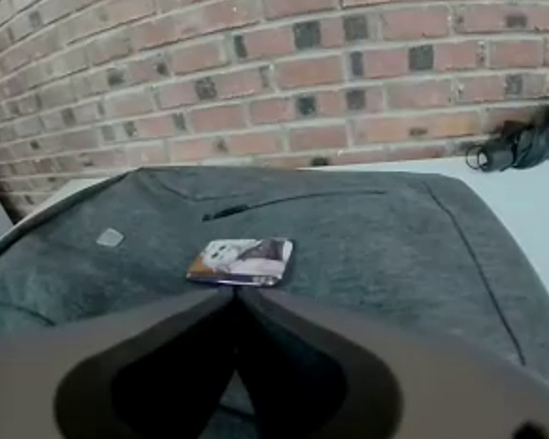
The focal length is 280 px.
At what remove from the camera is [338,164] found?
52.9 centimetres

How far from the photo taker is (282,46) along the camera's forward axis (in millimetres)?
397

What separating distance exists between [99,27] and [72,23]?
7.0 centimetres

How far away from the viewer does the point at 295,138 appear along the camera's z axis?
502 millimetres

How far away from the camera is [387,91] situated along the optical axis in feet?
1.40

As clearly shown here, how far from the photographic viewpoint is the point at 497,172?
1.334 ft

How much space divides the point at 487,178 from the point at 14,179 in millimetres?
1211

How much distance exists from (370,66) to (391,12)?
0.301ft

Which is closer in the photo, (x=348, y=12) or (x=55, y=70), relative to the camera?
(x=348, y=12)

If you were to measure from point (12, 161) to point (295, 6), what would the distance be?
2.965ft

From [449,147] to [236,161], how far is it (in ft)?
1.33

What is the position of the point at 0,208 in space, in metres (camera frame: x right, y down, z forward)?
(-0.872, 0.012, 0.690)

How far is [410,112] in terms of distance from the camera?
0.45 metres

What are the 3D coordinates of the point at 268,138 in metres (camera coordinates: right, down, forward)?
(-0.009, -0.148, 0.508)

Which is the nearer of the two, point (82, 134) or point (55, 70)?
point (55, 70)

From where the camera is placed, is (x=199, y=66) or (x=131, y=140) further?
(x=131, y=140)

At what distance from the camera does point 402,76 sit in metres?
0.41

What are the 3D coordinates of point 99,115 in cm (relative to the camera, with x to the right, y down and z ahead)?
(-38.0, -21.2, 51.6)

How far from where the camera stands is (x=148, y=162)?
0.58 metres

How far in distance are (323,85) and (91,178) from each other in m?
0.60

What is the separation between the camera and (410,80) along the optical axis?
16.16 inches
